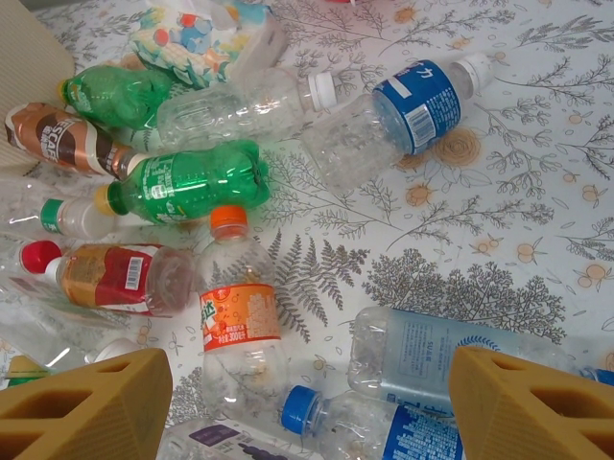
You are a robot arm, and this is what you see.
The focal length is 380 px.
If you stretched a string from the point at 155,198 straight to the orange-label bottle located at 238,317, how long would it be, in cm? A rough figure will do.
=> It's about 13 cm.
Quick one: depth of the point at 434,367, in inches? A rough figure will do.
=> The camera is 9 in from the point at 434,367.
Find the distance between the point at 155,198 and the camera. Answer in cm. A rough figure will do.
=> 32 cm from the camera.
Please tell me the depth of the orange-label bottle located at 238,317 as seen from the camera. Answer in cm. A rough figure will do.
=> 26 cm from the camera.
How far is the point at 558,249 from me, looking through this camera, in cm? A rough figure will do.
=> It's roughly 28 cm from the lens.
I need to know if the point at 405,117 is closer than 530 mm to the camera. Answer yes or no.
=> Yes.
